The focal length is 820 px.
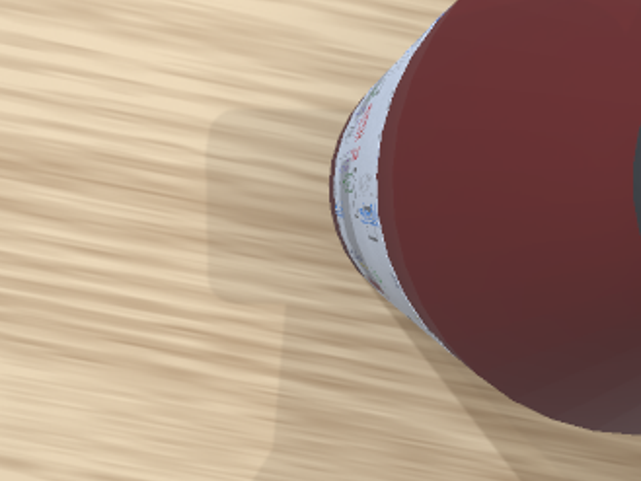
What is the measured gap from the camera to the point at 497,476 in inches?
7.46

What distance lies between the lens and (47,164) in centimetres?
17.9

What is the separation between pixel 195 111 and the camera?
0.593 ft

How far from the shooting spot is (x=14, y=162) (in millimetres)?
179

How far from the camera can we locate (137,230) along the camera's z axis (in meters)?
0.181

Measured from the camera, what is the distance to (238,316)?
184 millimetres

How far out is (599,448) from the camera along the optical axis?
0.191 m
